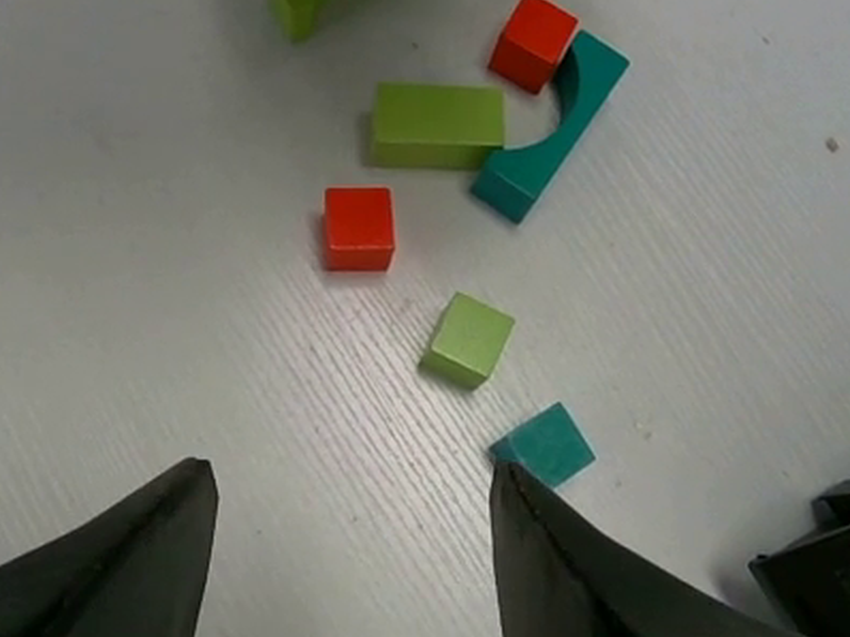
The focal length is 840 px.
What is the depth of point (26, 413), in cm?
30.9
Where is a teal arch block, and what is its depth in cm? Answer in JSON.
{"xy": [511, 178], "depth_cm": 32.0}
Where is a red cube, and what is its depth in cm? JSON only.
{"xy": [537, 39], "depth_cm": 33.1}
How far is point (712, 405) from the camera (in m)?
0.334
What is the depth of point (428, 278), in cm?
33.3
